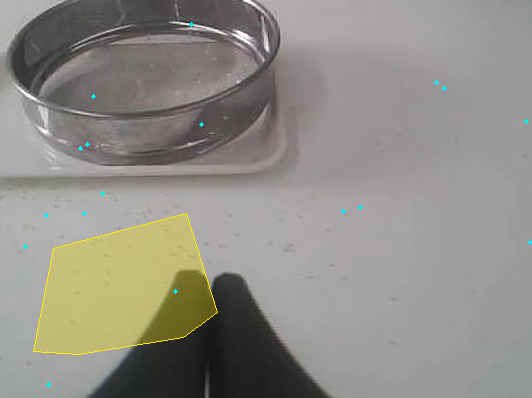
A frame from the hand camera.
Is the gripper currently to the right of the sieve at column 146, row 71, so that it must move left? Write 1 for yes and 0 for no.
1
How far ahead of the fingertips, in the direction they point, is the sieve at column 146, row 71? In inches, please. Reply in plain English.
16.4 inches more.
